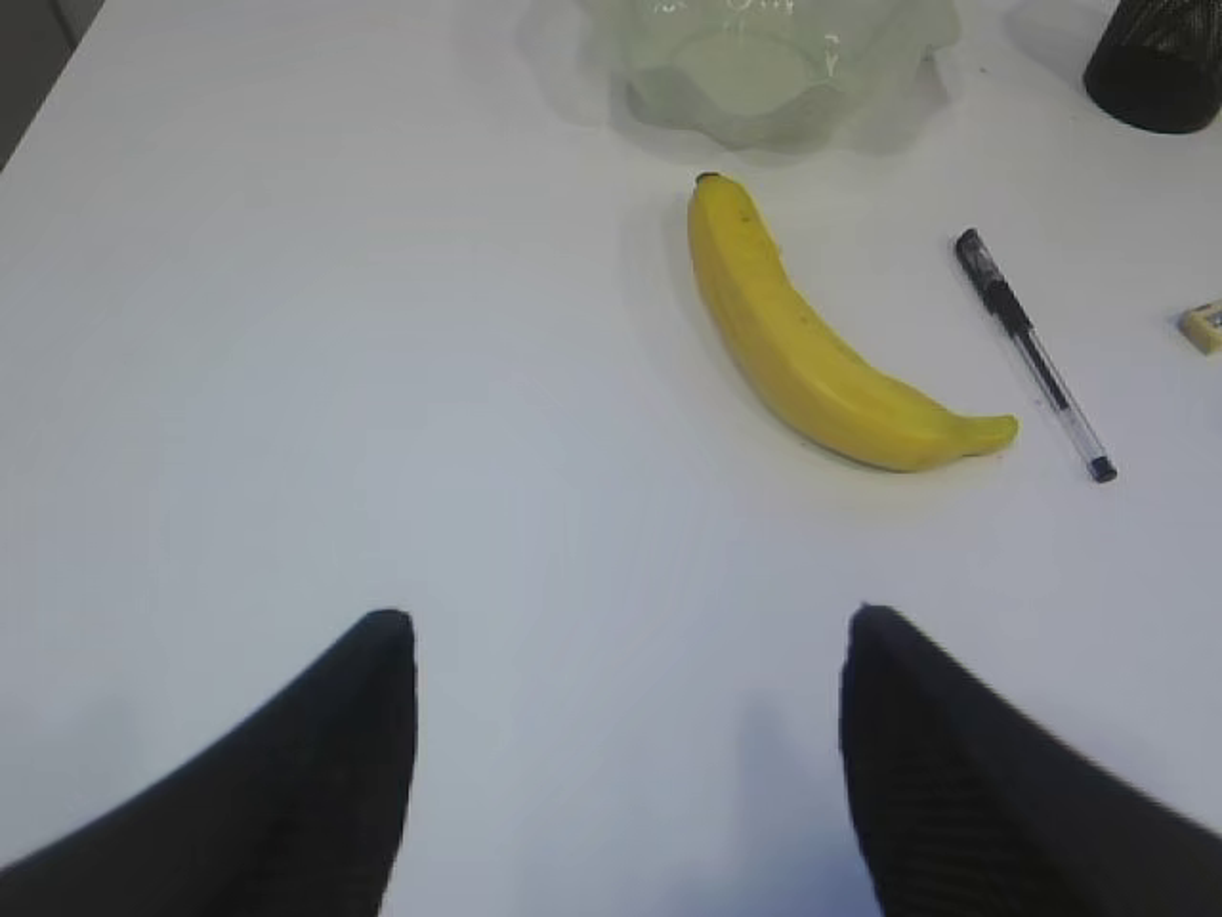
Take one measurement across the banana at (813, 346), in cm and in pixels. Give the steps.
Actual span ≈ 16.0 cm
Edges: (690, 241), (947, 461)
Span in the image = √((947 - 690)² + (461 - 241)²) = 338 px
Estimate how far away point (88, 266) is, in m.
0.447
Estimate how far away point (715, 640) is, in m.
0.353
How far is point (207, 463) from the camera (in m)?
0.387
